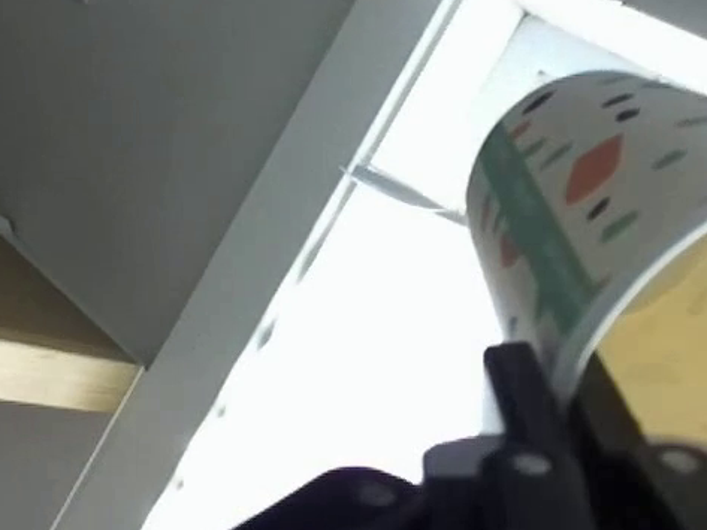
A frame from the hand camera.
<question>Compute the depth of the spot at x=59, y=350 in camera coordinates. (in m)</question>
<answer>0.626</answer>
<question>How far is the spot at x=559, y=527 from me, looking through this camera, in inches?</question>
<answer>4.1</answer>
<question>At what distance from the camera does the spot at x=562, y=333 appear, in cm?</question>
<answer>15.3</answer>
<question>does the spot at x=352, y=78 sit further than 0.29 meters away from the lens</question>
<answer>Yes</answer>
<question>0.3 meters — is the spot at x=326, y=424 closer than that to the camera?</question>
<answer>No</answer>
